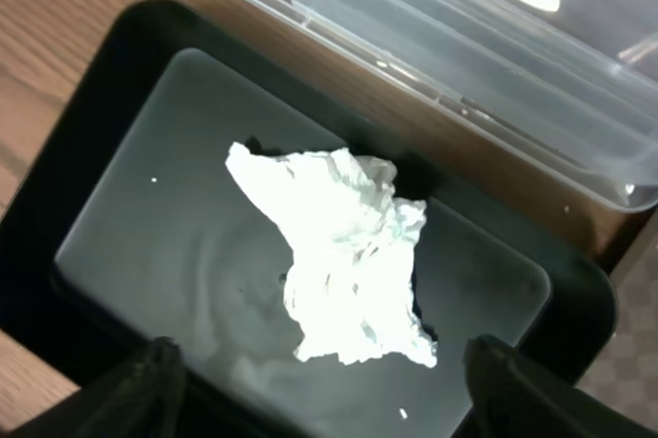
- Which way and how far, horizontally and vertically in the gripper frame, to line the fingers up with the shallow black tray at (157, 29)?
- left 0.086 m and up 0.068 m
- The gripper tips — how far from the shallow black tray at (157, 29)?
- 0.196 m
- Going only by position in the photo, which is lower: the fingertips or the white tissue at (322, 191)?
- the fingertips
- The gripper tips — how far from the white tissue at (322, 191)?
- 0.119 m
